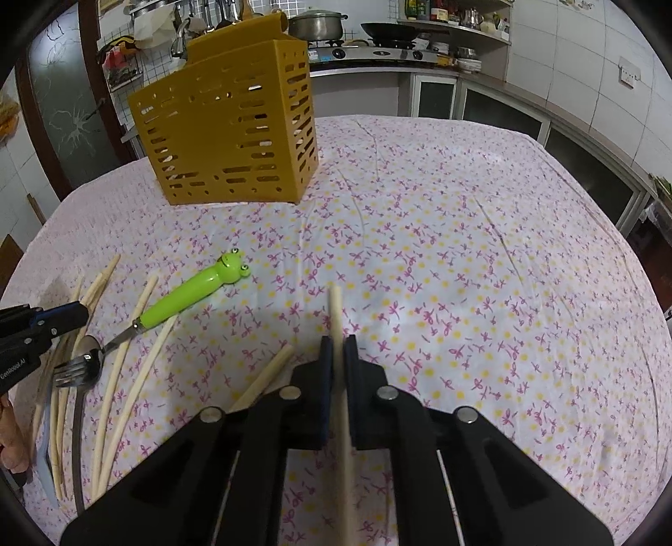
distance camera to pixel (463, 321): 12.7 centimetres
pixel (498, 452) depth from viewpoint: 4.7 centimetres
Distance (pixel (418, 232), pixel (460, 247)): 3.1 centimetres
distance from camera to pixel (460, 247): 16.0 centimetres
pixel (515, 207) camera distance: 18.5 centimetres
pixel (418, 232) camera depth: 17.1 centimetres
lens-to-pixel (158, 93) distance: 12.9 centimetres
